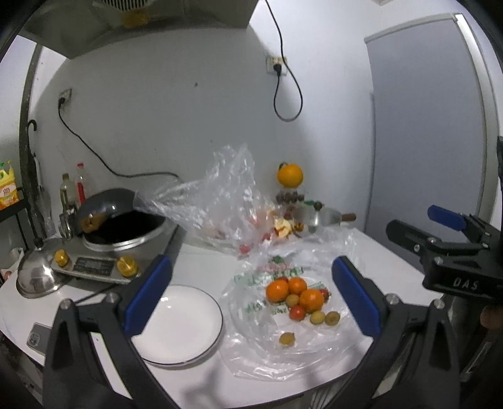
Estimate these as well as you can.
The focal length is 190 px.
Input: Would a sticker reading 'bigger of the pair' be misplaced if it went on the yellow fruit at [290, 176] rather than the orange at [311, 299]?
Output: No
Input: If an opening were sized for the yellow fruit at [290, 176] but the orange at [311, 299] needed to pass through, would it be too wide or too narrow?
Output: Too wide
